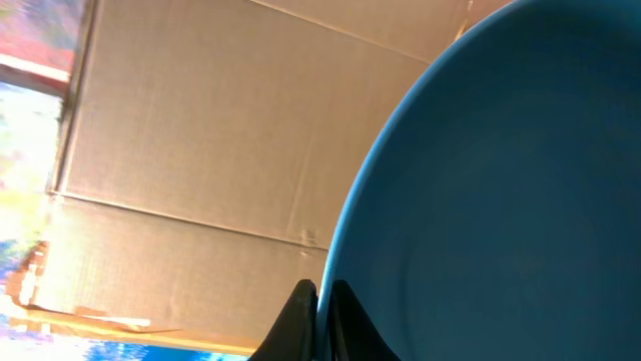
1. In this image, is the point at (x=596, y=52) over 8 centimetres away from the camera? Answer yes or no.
Yes.
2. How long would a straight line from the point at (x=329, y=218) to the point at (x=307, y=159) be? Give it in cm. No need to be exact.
11 centimetres.
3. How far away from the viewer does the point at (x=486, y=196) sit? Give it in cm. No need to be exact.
13 centimetres.
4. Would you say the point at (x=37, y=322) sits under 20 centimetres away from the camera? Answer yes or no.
No.
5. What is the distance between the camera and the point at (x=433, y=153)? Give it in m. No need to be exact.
0.12 metres.
